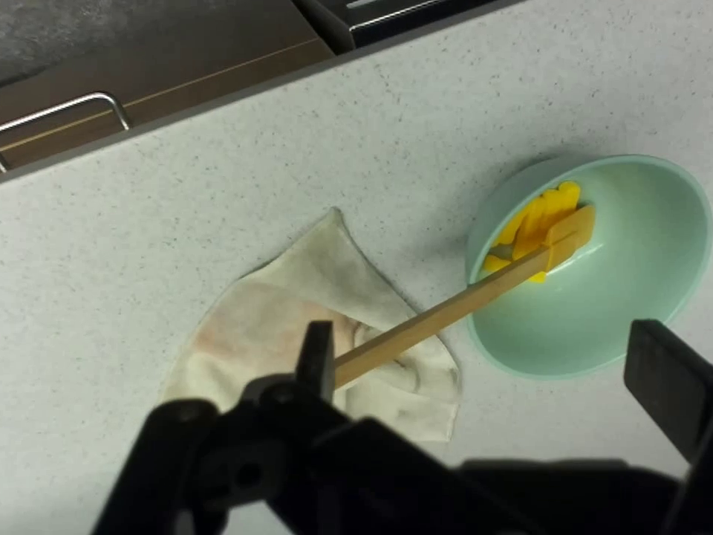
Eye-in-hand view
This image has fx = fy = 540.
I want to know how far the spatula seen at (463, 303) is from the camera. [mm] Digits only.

318

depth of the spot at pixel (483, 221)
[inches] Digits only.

14.2

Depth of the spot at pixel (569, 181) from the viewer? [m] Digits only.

0.389

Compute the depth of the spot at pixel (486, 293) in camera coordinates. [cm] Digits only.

33.1

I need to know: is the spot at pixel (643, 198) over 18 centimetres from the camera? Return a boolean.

True

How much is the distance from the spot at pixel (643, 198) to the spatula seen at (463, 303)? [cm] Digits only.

16.0

